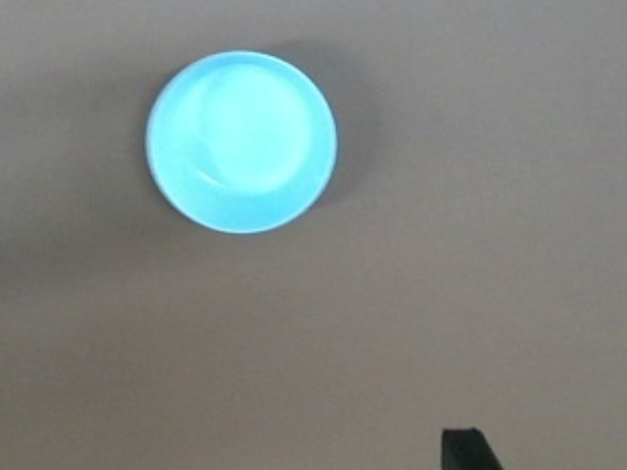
Operator: Please determine how far apart the spot at (481, 215) and the spot at (463, 35) are. Measure in mm.
Robot: Somewhere around 130 millimetres.
Operator: how far is it the spot at (212, 324) to the spot at (322, 252)
Measure in mm.
Robot: Somewhere around 99 millimetres.
Operator: Judge whether the spot at (83, 342) lies more than 300 millimetres away from the camera.
Robot: yes
Operator: Estimate how far the spot at (69, 400) lies from the spot at (350, 462) in the physical scene. Measure in mm.
Robot: Looks like 223 millimetres.
Operator: Camera-to-spot at (350, 462) range (mm)?
Robot: I'd estimate 628 millimetres.
Operator: Give me the depth of the spot at (481, 215). Measure in mm.
Robot: The spot at (481, 215) sits about 565 millimetres away.
Operator: the spot at (463, 35) further than 400 millimetres from cam
Robot: yes
Operator: Compute the depth of the spot at (322, 252) in camera coordinates. Measure in mm.
Robot: The camera is 567 millimetres from the spot at (322, 252).
